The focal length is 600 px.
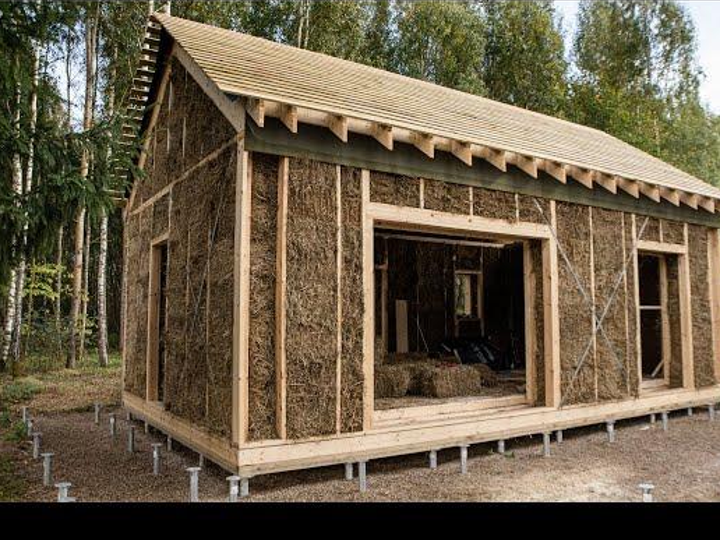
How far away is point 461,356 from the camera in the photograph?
12.5 meters

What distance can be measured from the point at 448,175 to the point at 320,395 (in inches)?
123

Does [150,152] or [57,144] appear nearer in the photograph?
[57,144]

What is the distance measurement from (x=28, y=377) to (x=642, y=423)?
13.1m

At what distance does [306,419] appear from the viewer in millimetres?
6009

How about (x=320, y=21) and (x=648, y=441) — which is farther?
(x=320, y=21)

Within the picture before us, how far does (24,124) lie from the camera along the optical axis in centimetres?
591

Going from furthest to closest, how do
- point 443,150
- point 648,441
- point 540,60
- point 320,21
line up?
point 540,60 → point 320,21 → point 648,441 → point 443,150

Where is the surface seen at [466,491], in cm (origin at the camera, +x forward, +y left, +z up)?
(615, -109, -227)

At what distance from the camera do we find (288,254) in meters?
6.06

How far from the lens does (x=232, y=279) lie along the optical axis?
622cm

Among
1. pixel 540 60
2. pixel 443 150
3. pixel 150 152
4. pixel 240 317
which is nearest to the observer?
pixel 240 317

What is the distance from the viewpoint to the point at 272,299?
6.02 m

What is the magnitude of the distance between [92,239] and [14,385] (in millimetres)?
9669

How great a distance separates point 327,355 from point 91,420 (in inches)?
245

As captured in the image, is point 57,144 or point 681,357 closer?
point 57,144

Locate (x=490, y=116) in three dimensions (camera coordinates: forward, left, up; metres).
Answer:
(9.58, -2.12, 2.50)

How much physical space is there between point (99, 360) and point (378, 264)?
9.39 metres

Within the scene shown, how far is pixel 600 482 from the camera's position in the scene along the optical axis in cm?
650

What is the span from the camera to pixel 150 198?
32.1ft

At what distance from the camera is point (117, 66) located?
1859cm

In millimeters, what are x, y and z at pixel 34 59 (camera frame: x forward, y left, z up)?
(5619, 3051, 1976)

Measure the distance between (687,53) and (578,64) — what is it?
4.39 metres
